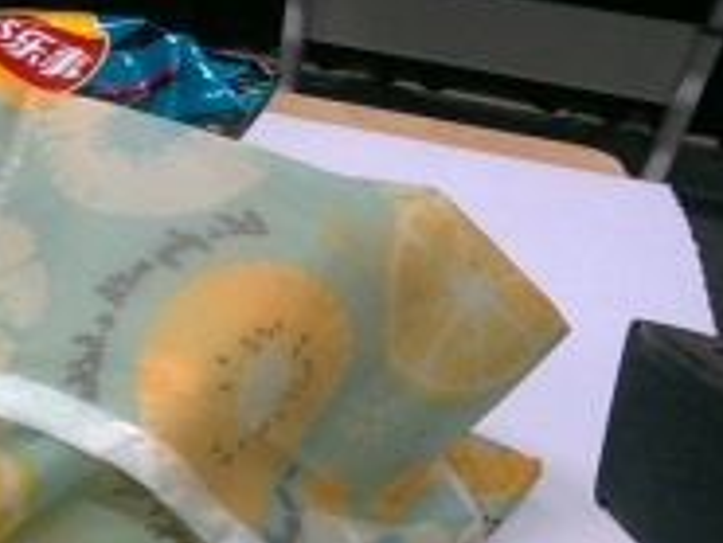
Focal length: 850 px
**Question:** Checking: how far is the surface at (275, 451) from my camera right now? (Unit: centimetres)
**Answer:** approx. 16.1 centimeters

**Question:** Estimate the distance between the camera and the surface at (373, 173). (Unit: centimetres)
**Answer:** approx. 43.7 centimeters

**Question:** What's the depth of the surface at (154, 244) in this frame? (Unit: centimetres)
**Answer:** approx. 15.6 centimeters

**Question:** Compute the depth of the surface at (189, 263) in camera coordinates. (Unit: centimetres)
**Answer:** approx. 15.5 centimeters

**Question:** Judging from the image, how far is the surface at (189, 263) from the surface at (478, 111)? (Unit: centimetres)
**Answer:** approx. 210.4 centimeters

